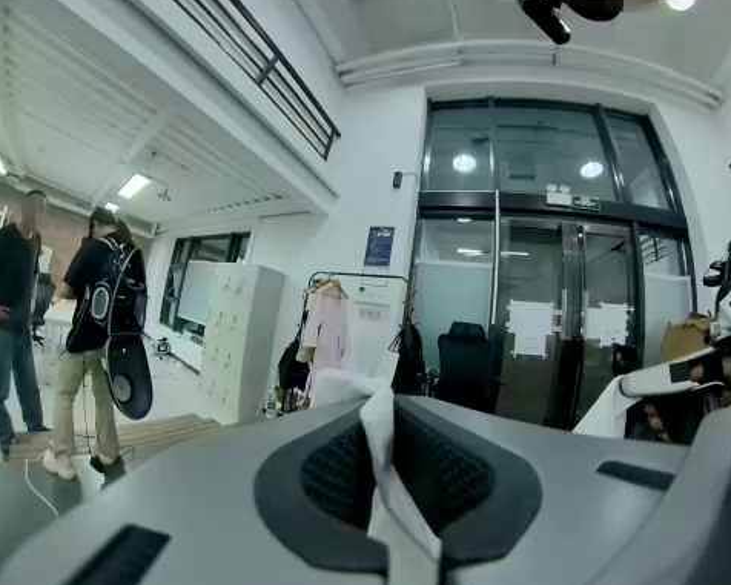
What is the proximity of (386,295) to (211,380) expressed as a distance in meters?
2.450

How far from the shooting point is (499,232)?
7.295 ft

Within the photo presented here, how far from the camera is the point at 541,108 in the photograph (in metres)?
2.334

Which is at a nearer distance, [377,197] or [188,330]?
[377,197]

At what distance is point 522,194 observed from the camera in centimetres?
216.2

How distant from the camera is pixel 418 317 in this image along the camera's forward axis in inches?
100.74

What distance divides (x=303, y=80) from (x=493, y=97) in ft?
8.887

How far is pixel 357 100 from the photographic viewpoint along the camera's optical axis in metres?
3.105

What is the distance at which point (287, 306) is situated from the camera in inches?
111.78

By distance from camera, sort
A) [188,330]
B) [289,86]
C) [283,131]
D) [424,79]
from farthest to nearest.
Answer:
[188,330], [424,79], [289,86], [283,131]

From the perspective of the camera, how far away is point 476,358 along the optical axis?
201.4cm

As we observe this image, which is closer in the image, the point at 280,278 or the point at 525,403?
the point at 525,403

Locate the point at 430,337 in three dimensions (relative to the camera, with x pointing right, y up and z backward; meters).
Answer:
(0.710, -0.495, -2.465)

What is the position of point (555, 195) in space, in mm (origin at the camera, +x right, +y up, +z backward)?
(2086, 1069, -1973)

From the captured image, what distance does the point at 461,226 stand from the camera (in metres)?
2.580

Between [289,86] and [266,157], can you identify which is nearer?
[266,157]

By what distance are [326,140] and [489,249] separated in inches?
102.26

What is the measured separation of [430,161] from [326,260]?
6.526 ft

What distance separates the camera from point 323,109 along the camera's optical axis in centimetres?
258.2

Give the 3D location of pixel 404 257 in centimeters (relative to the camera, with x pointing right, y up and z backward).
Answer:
(40.3, 36.8, -236.2)

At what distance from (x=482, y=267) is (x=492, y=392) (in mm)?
1305

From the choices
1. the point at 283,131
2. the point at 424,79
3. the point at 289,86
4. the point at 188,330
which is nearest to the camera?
the point at 283,131

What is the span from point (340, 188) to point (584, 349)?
333.3 cm
